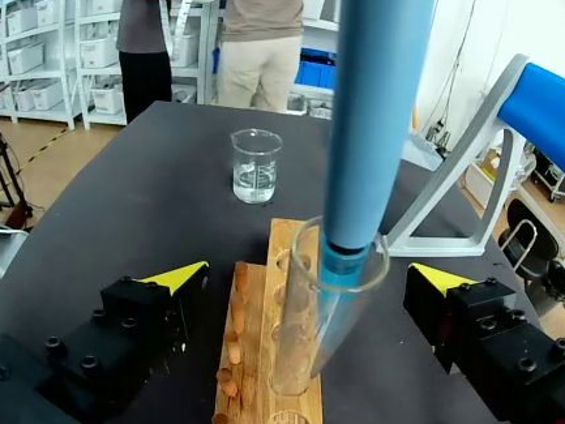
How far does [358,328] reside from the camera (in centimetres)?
25.0

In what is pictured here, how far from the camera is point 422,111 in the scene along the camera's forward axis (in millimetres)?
2164

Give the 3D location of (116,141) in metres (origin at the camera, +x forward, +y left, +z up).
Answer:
(0.448, 0.322, 0.121)

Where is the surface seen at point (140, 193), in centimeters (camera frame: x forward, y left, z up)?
(35.8, 20.5, 2.0)

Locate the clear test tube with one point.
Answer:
(286, 350)

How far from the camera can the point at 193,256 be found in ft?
0.98

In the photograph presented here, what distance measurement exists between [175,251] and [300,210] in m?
0.17

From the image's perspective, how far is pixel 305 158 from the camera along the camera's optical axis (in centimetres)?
47.8

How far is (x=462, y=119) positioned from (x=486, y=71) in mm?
564

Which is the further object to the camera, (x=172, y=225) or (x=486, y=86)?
(x=486, y=86)

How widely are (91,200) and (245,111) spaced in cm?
40.6

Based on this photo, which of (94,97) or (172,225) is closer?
(172,225)

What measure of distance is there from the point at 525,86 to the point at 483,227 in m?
0.21

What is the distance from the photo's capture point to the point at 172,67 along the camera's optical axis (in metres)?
1.59

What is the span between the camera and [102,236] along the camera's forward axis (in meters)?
0.29

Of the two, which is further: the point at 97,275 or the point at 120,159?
the point at 120,159

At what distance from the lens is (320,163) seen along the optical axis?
1.551 feet

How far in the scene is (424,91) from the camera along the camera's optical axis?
2038 millimetres
